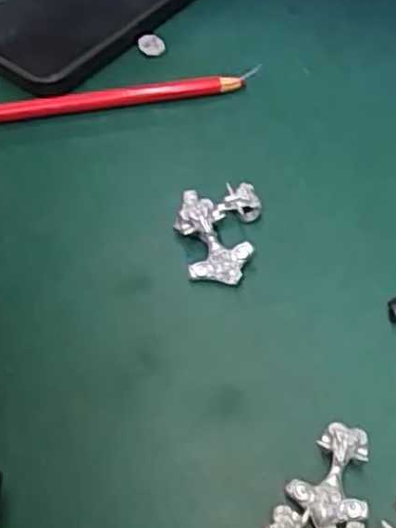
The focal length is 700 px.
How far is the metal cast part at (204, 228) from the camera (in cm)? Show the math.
Opposite edges: (229, 184), (229, 286)
Actual size ~ 4.8 cm
Apparent size = 286 - 184 = 102 px
Depth = focal length * actual size / apparent size = 700 * 4.8 / 102 = 32.9 cm
